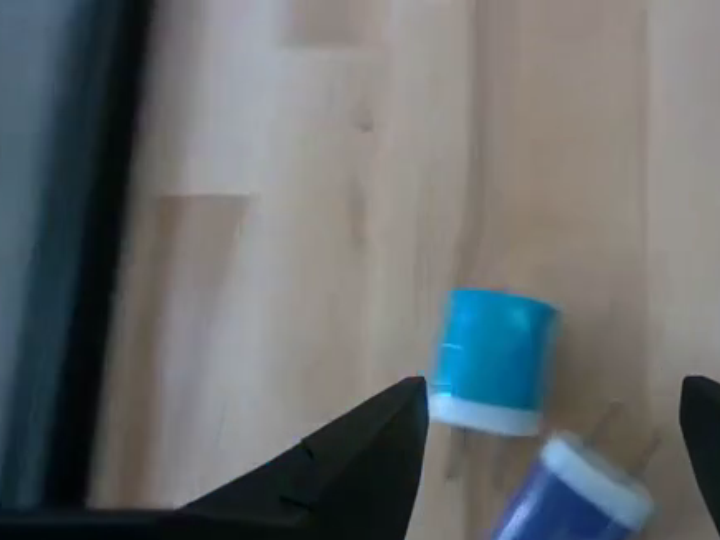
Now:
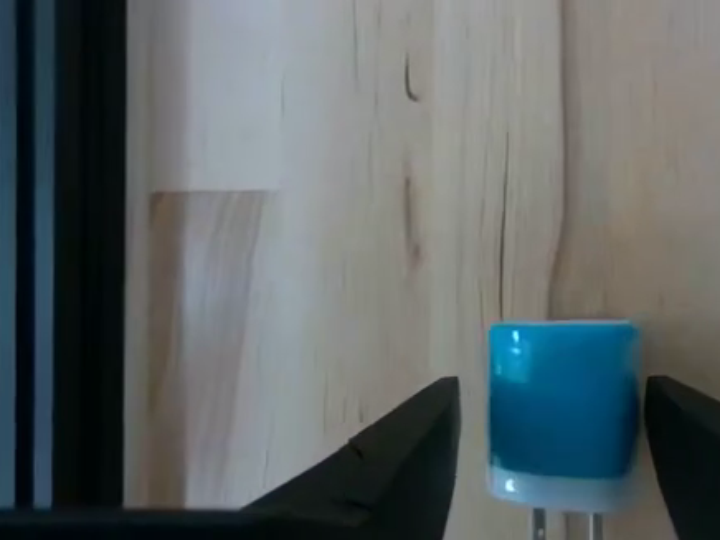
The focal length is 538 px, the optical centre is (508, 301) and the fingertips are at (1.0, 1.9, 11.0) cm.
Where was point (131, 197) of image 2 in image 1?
[140, 199]
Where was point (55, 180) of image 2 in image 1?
[86, 178]
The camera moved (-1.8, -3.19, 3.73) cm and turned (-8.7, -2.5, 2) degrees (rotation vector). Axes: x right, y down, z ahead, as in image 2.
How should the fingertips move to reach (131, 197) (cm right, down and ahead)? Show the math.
Match in image 1: (140, 199)
Lens distortion: small
Corrected for the turn = (140, 199) rotated by (8.7, 2.5, -2) degrees = (155, 128)
Shift in y = 128 - 197 = -69 px
Pixels from centre = 128 - 301 = -173 px
Depth = (focal length · move down - pixels from centre · move ahead) / shift = (538 · (-3.19) - (-173) · 3.73) / (-69) = (-1716.22 - (-645.29)) / (-69) = -1070.93 / (-69) = 15.5 cm
Right of the camera ≈ -11.1 cm
Down from the camera ≈ -3.1 cm
Offset = (right, down, depth) - fingertips = (-11.1, -3.1, 15.5) - (1.0, 1.9, 11.0) = (-12.1, -5.0, 4.5) cm
Between the fingers? no
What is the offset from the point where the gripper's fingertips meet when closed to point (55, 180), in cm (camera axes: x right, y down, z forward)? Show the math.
Match in image 1: (86, 178)
Lens distortion: small
Corrected for the turn = (86, 178) rotated by (8.7, 2.5, -2) degrees = (100, 109)
Shift in y = 109 - 180 = -71 px
Pixels from centre = 109 - 301 = -192 px
Depth = (focal length · move down - pixels from centre · move ahead) / shift = (538 · (-3.19) - (-192) · 3.73) / (-71) = (-1716.22 - (-716.16)) / (-71) = -1000.06 / (-71) = 14.1 cm
Right of the camera ≈ -12.1 cm
Down from the camera ≈ -3.2 cm
Offset = (right, down, depth) - fingertips = (-12.1, -3.2, 14.1) - (1.0, 1.9, 11.0) = (-13.1, -5.1, 3.1) cm
Between the fingers? no
